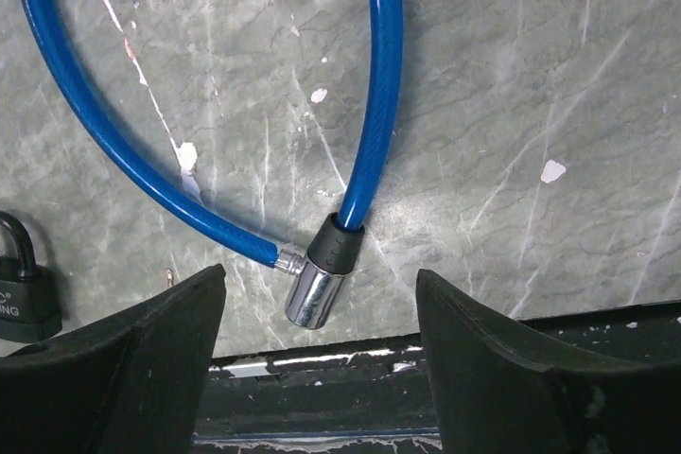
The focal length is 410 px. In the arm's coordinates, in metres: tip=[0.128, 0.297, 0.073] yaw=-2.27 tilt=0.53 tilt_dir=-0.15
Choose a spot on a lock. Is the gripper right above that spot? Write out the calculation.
Lock: pixel (16, 307)
Where the gripper would land: (351, 227)
Offset right in the picture ~ -0.221 m
Offset up in the picture ~ -0.079 m
Picture right, in the arm's axes = (cos(yaw), sin(yaw)) = (cos(-2.27), sin(-2.27)) = (-0.644, -0.765)
Picture up, in the arm's axes = (-sin(yaw), cos(yaw)) = (0.765, -0.644)
Move = offset right * picture right + offset up * picture up = -0.221 * (-0.644, -0.765) + (-0.079) * (0.765, -0.644) = (0.082, 0.220) m
New position = tip + move = (0.128, 0.297) + (0.082, 0.220) = (0.210, 0.517) m
Distance to move = sqrt(0.082**2 + 0.220**2) = 0.235 m
Lined up (within 0.02 m)? 0.235 >= 0.02, so no
